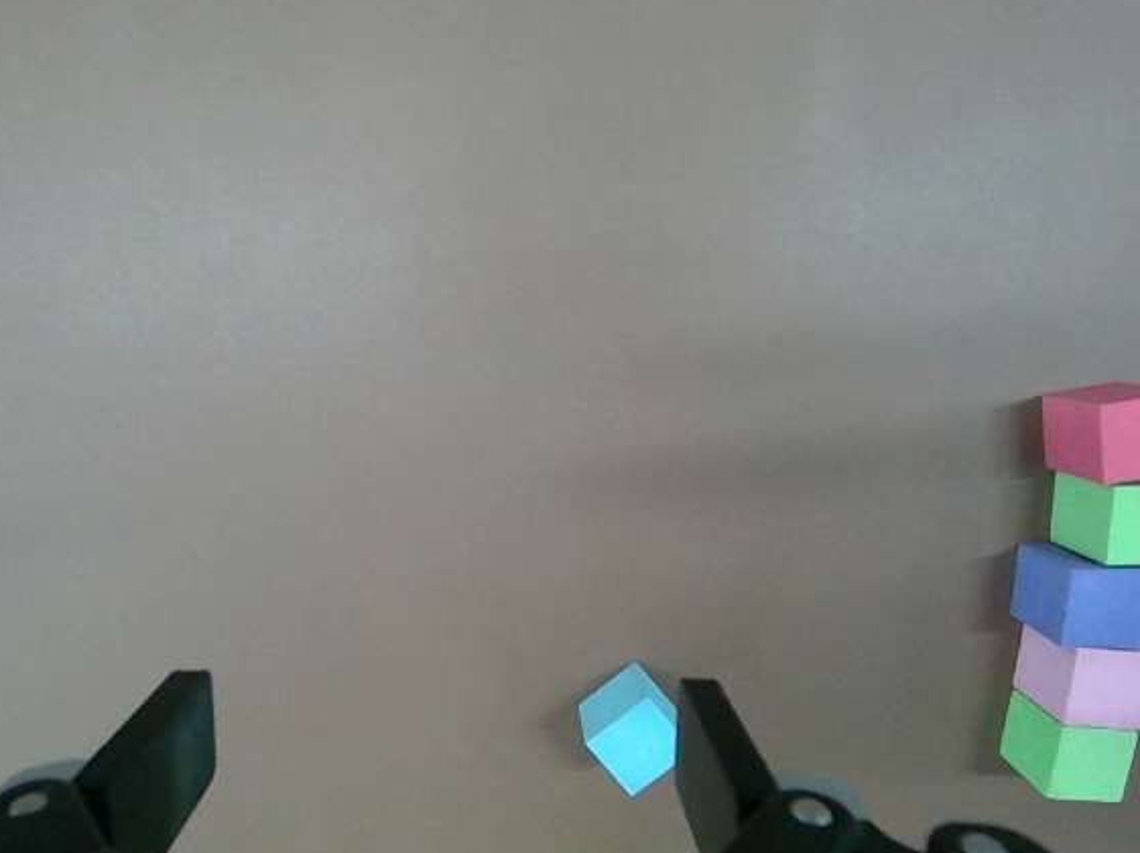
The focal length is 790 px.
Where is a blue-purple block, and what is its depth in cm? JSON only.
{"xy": [1084, 604], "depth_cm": 57.6}
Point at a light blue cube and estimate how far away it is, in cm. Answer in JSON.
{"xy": [626, 715], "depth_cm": 59.8}
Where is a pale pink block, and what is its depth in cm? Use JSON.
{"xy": [1088, 687], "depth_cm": 58.5}
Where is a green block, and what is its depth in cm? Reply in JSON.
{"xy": [1069, 762], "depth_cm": 59.9}
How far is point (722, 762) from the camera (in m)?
0.120
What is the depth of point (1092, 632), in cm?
57.9
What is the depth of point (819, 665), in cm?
65.2
